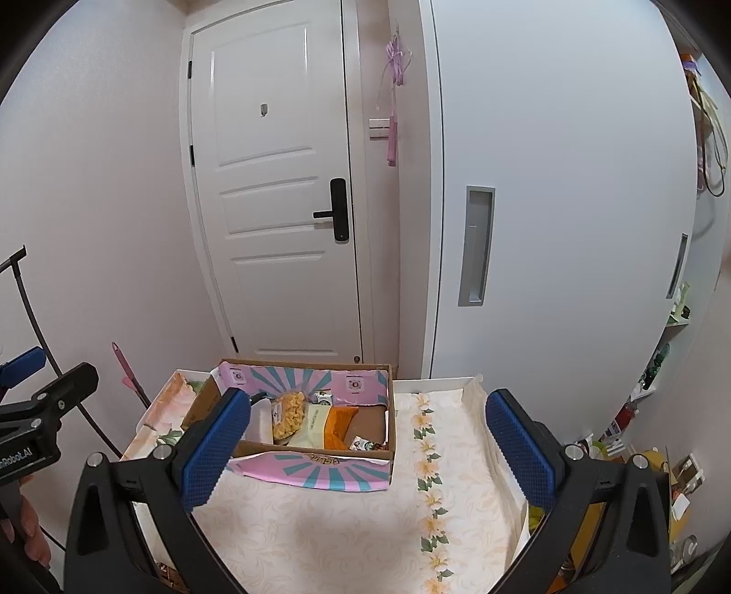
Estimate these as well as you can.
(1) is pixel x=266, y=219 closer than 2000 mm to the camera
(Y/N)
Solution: Y
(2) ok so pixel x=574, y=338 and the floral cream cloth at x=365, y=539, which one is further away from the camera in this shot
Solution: Pixel x=574, y=338
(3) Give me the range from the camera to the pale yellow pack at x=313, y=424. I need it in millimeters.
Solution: Around 397 mm
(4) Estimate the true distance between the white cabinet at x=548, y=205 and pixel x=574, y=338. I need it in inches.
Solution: Around 12.1 in
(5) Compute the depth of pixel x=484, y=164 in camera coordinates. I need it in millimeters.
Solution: Around 339 mm
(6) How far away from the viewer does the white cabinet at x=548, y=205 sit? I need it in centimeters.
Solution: Around 36.0 cm
